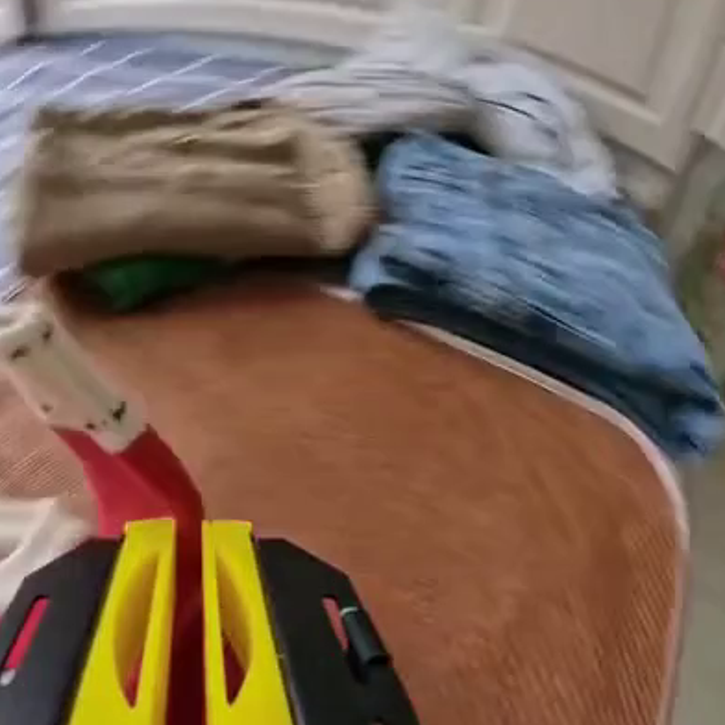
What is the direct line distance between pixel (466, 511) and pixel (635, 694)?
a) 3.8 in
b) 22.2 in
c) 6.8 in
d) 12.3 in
c) 6.8 in
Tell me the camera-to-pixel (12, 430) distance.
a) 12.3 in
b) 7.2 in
a) 12.3 in
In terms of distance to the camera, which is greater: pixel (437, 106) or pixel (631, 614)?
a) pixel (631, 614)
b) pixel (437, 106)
b) pixel (437, 106)
